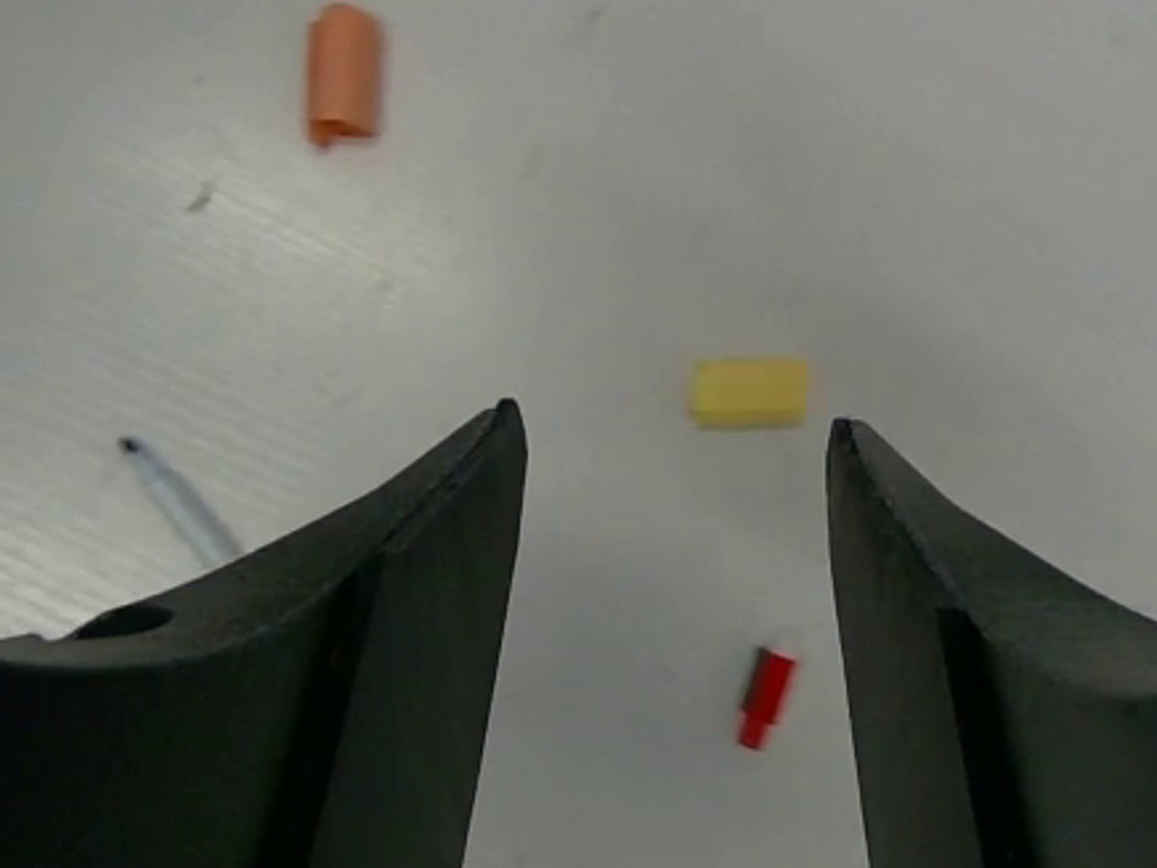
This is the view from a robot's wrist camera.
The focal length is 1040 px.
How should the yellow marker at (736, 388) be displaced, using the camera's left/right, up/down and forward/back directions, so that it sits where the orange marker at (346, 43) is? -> Left: 12.5 cm, up: 11.3 cm, back: 3.3 cm
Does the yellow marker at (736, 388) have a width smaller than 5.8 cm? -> Yes
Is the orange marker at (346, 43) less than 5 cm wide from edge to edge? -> Yes
